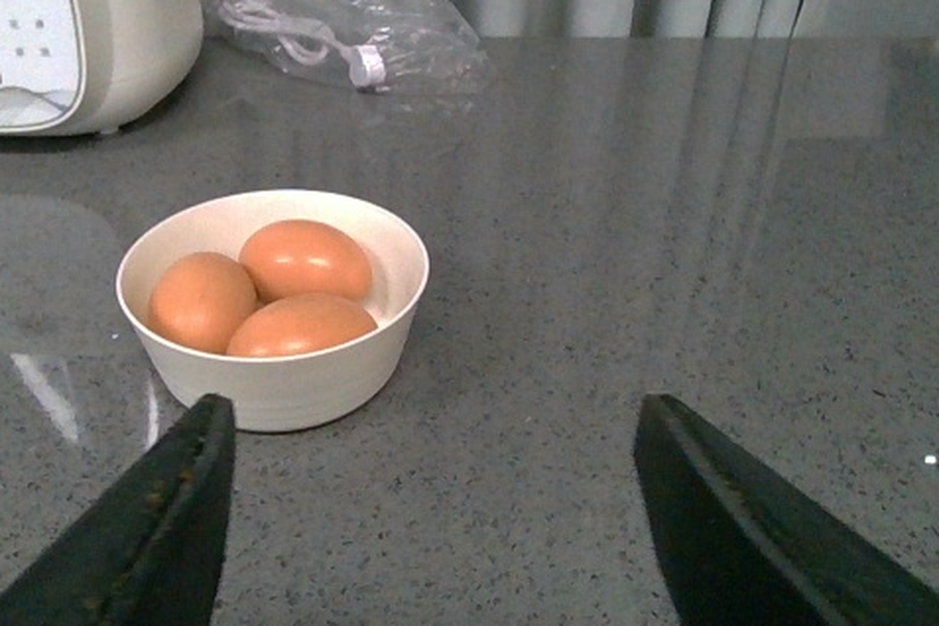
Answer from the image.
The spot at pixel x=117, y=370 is 0 inches above the table.
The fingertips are 5 inches off the table.
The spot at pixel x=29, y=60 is 3 inches above the table.
